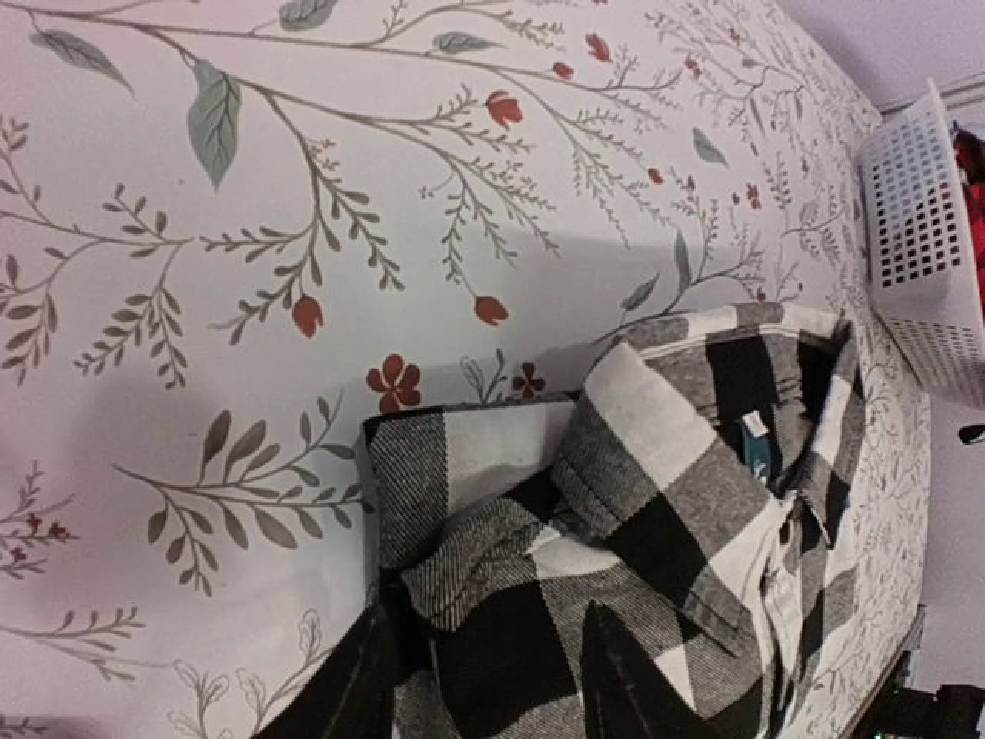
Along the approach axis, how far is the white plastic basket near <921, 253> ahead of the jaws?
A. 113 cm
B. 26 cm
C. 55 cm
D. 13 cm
B. 26 cm
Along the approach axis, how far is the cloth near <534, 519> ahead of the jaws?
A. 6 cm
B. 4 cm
B. 4 cm
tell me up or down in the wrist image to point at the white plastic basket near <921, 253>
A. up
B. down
A. up
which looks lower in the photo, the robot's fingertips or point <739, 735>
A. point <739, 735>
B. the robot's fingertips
A. point <739, 735>
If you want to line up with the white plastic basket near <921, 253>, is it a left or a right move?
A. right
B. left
A. right
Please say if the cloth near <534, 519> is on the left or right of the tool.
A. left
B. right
B. right
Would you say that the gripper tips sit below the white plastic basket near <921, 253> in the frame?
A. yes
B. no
A. yes
